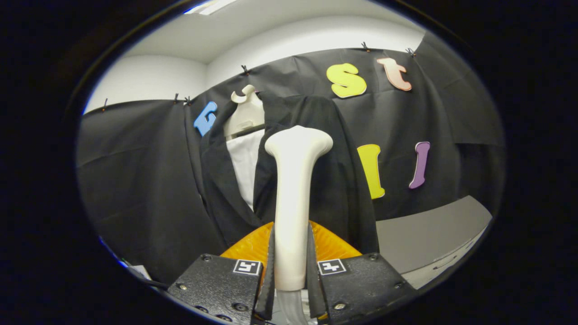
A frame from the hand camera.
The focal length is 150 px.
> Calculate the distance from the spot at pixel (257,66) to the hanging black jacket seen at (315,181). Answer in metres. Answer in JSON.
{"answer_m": 0.985}
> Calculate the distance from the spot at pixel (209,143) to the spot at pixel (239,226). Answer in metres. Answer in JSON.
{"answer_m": 0.252}
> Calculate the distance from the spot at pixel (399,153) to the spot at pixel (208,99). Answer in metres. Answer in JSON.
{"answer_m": 1.285}
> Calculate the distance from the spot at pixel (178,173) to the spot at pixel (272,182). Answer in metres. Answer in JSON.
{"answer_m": 0.890}
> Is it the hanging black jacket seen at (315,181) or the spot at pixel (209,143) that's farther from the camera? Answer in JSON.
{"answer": "spot at pixel (209,143)"}
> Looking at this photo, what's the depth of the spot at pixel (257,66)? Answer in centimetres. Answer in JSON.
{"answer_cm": 74.7}
